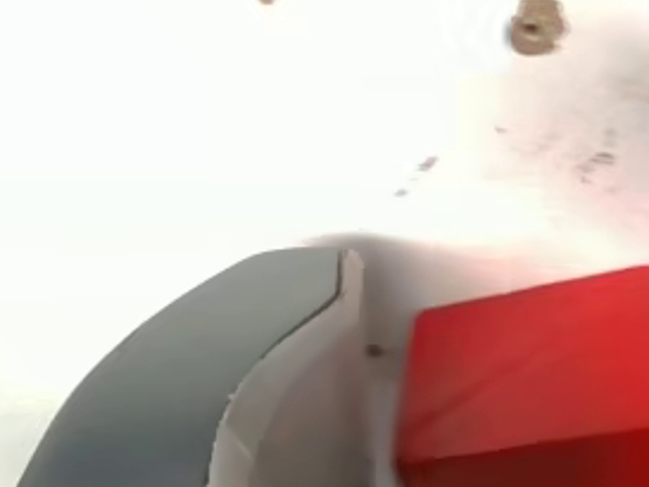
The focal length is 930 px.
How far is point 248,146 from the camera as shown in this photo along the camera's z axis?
14.7 centimetres

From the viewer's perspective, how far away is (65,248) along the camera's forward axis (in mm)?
161

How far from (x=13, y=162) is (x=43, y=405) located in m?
0.050

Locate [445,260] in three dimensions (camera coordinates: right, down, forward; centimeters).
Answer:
(2.0, 0.3, 15.0)

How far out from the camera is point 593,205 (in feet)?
0.465

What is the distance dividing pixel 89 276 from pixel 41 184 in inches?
0.70

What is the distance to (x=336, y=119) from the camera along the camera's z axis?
0.143 metres

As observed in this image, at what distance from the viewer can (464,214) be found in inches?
5.75

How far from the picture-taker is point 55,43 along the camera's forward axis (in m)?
0.146

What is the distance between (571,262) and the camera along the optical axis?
0.146 m

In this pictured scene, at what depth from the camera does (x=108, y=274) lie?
16.2cm

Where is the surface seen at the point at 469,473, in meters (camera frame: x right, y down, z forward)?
(0.019, 0.030, 0.117)

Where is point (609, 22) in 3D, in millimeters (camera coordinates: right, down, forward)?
(39, -30, 130)

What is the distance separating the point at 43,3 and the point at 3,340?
2.51 inches

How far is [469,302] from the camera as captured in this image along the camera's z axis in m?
0.148
